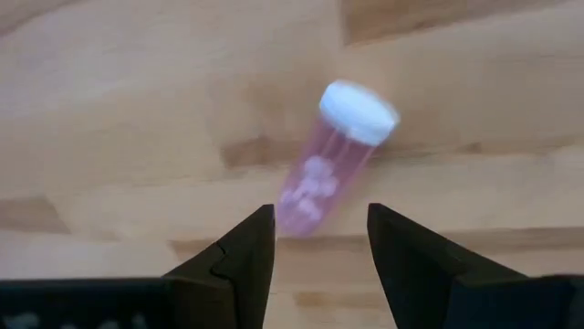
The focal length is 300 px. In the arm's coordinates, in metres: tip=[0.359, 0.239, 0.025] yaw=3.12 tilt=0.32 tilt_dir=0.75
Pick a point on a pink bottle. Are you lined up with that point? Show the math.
Pink bottle: pixel (337, 157)
Spot straight below the gripper: (333, 182)
Gap right in the picture ≈ 0.001 m
Gap up in the picture ≈ 0.012 m
Picture right, in the arm's axes = (cos(yaw), sin(yaw)) = (cos(3.12), sin(3.12)) = (-1.000, 0.022)
Picture up, in the arm's axes = (-sin(yaw), cos(yaw)) = (-0.022, -1.000)
Move = gap right * picture right + gap up * picture up = 0.001 * (-1.000, 0.022) + 0.012 * (-0.022, -1.000) = (-0.001, -0.012) m
Goal = tip + move = (0.359, 0.239) + (-0.001, -0.012) = (0.358, 0.227) m
Distance to move = sqrt((-0.001)^2 + (-0.012)^2) = 0.012 m
Lined up (within 0.02 m)? 0.012 < 0.02, so yes
